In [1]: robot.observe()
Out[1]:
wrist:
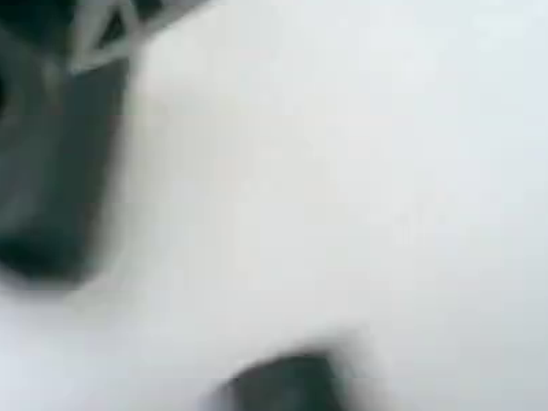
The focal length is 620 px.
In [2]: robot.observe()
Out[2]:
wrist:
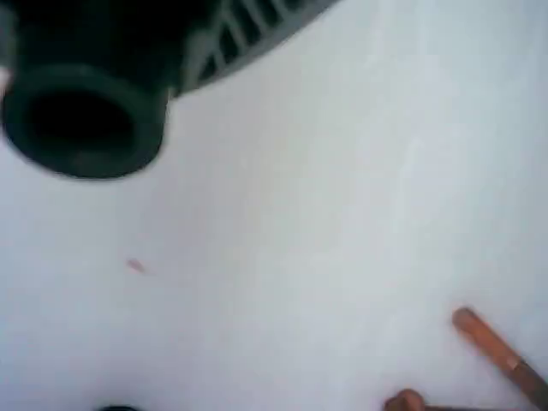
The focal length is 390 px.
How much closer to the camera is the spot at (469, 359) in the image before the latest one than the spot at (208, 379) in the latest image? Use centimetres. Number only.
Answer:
4.4
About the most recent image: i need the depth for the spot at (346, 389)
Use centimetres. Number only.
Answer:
24.9
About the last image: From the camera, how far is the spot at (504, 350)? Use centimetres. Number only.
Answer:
22.7
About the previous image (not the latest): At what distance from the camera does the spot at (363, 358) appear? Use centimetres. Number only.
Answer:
23.1
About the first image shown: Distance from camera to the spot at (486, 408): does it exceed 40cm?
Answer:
No.
